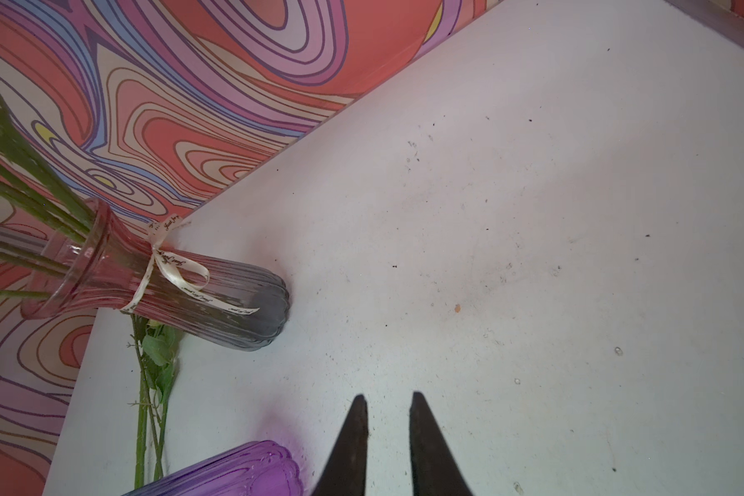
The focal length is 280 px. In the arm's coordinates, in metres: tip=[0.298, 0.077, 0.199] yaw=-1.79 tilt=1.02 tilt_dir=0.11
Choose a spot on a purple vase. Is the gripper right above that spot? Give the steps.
Purple vase: at (242, 472)
Spot straight below the gripper: (479, 403)
Gap right in the picture: about -0.198 m
Gap up in the picture: about -0.049 m
Picture right, in the arm's axes = (cos(yaw), sin(yaw)) = (cos(-1.79), sin(-1.79)) = (-0.217, -0.976)
Picture up, in the arm's axes = (-sin(yaw), cos(yaw)) = (0.976, -0.217)
Move = gap right * picture right + gap up * picture up = -0.198 * (-0.217, -0.976) + (-0.049) * (0.976, -0.217) = (-0.005, 0.204) m
New position = tip + move = (0.298, 0.077) + (-0.005, 0.204) = (0.293, 0.281) m
Length of the move = sqrt((-0.005)^2 + 0.204^2) = 0.204 m
Lined up (within 0.02 m)? 0.204 >= 0.02, so no
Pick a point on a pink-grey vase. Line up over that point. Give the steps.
Pink-grey vase: at (181, 294)
Spot straight below the gripper: (479, 403)
Gap right in the picture: about -0.242 m
Gap up in the picture: about 0.089 m
Picture right, in the arm's axes = (cos(yaw), sin(yaw)) = (cos(-1.79), sin(-1.79)) = (-0.217, -0.976)
Picture up, in the arm's axes = (-sin(yaw), cos(yaw)) = (0.976, -0.217)
Move = gap right * picture right + gap up * picture up = -0.242 * (-0.217, -0.976) + 0.089 * (0.976, -0.217) = (0.139, 0.217) m
New position = tip + move = (0.298, 0.077) + (0.139, 0.217) = (0.437, 0.294) m
Length of the move = sqrt(0.139^2 + 0.217^2) = 0.258 m
Lined up before moving (within 0.02 m)? 0.258 >= 0.02, so no
